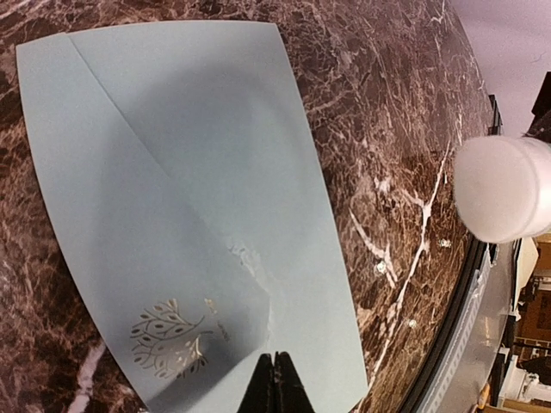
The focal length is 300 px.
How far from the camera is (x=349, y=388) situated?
154 millimetres

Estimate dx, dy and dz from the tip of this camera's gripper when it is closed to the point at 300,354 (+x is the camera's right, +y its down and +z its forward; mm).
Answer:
(13, 16, 36)

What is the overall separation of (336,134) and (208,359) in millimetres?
120

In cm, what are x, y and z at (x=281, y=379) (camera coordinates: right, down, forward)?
(0.4, 4.8, 7.3)

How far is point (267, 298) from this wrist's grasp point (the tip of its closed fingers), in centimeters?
3.1

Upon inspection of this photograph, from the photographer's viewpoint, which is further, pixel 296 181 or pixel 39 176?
pixel 296 181

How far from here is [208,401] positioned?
0.328 feet

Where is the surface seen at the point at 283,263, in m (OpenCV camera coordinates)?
(0.007, 0.024, 0.124)

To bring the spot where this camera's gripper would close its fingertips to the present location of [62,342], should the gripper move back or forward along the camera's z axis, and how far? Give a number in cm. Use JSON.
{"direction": "back", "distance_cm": 2.0}

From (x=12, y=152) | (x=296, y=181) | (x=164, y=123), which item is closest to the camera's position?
(x=12, y=152)

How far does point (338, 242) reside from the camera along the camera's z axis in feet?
0.476

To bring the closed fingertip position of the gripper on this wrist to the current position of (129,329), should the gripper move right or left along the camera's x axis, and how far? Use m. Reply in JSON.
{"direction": "left", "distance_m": 0.049}

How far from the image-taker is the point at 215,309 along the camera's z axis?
10.5 centimetres

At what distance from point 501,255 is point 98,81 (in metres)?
0.614

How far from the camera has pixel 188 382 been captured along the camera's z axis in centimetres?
9.6

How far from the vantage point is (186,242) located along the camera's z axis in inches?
3.89

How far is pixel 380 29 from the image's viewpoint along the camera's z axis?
7.21 inches

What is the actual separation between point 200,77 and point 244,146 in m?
0.032

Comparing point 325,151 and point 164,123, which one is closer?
point 164,123

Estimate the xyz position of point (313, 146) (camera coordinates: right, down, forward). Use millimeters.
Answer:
(21, -29, 136)

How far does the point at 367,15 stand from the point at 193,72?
0.151 metres

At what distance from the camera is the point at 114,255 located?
0.276ft

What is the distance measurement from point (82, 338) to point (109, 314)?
0.013m

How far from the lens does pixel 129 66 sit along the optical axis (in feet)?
0.283

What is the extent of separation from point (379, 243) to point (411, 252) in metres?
0.046

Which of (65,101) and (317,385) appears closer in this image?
(65,101)

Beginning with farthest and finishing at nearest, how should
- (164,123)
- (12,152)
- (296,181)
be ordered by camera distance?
(296,181) > (164,123) > (12,152)
